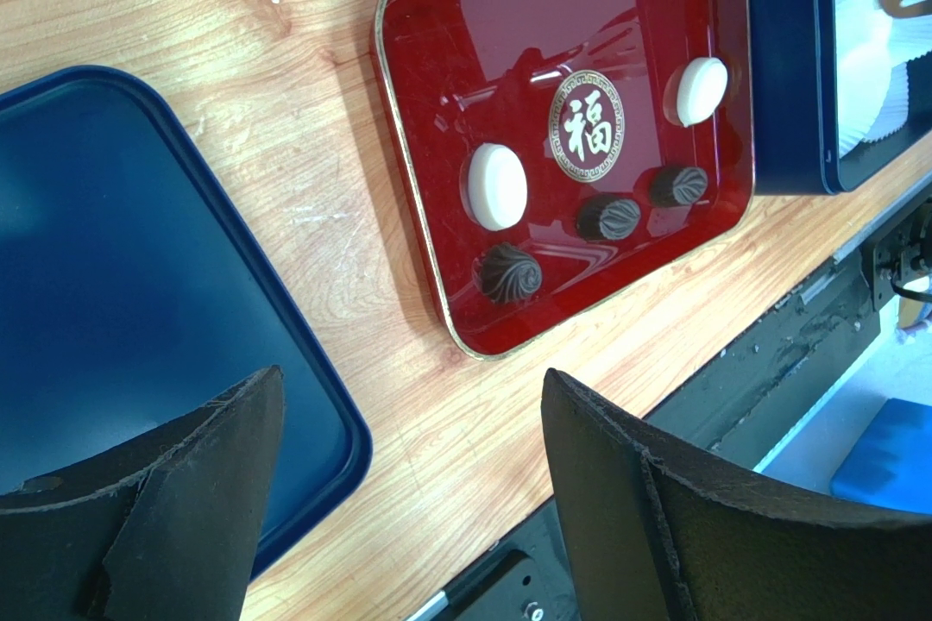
Should a centred tool travel away from or towards the left side of the frame to grab the dark blue shallow tin tray at (x=50, y=285)?

towards

To make the centring error on the dark blue shallow tin tray at (x=50, y=285) worse, should the camera be rotated left or right?

right

